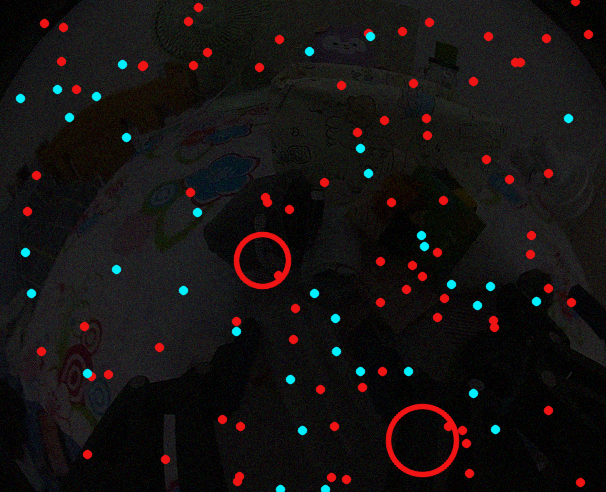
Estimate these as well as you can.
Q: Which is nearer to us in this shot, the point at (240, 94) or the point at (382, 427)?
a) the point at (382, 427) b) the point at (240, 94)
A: a) the point at (382, 427)
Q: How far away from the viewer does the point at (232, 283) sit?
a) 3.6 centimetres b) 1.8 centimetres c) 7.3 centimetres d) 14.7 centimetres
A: d) 14.7 centimetres
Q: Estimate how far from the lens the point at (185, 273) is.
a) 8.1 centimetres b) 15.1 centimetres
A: b) 15.1 centimetres
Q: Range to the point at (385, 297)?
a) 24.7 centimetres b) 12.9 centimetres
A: b) 12.9 centimetres
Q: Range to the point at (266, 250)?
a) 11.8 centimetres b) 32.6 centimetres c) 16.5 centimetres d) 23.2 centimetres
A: a) 11.8 centimetres
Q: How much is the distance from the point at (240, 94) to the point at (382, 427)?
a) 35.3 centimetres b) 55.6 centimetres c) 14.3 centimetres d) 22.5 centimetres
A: b) 55.6 centimetres
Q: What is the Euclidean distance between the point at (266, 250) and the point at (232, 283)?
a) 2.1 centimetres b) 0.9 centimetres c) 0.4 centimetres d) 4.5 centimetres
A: d) 4.5 centimetres
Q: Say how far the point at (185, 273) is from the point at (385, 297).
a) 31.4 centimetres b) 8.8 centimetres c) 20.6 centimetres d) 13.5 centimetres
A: d) 13.5 centimetres
